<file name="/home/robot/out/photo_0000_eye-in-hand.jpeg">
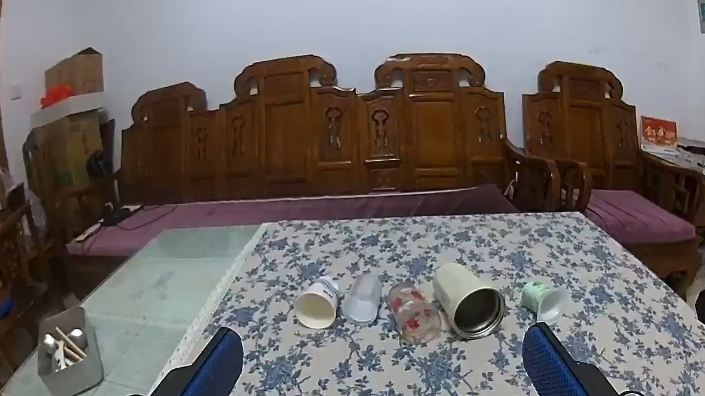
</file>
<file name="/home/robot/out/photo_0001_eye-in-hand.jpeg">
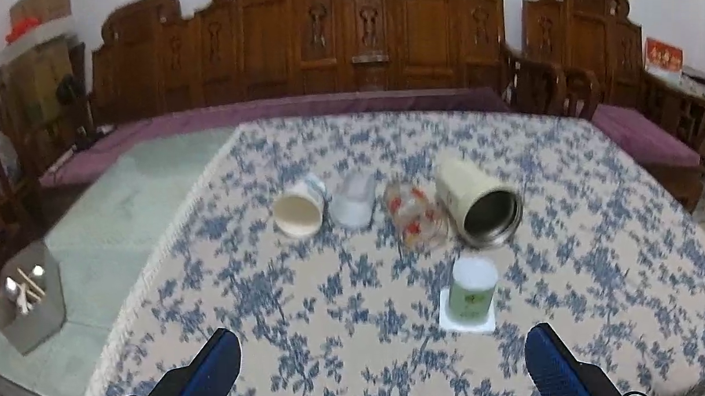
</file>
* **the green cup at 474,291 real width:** 4.5 centimetres
